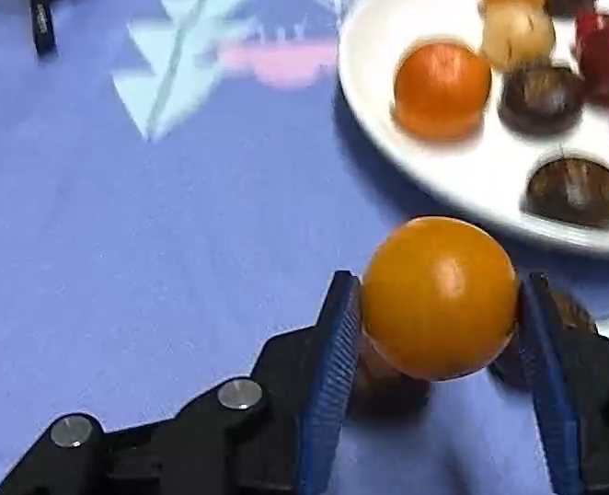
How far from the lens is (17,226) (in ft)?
0.90

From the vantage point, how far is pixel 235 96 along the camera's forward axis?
311 millimetres

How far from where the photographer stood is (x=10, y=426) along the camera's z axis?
206 mm

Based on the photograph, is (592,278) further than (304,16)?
No

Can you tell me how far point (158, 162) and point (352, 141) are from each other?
10.2cm

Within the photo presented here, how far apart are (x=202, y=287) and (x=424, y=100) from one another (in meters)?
0.12

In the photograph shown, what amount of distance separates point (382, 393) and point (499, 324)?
0.280 ft

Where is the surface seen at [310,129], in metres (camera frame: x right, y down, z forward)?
(0.002, -0.060, 0.286)

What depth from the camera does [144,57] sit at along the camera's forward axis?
0.35 metres

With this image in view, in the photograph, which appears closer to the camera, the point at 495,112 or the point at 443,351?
the point at 443,351

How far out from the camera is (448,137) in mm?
248

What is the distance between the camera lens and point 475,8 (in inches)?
12.59

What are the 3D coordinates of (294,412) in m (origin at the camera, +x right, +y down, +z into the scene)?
(-0.002, 0.026, 0.085)

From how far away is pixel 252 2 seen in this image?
37.6cm

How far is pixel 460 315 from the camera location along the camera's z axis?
11.2 cm

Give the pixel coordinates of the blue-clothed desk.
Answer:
[78,207]

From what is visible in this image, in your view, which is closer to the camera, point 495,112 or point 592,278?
point 592,278

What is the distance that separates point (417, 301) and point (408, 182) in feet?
0.49
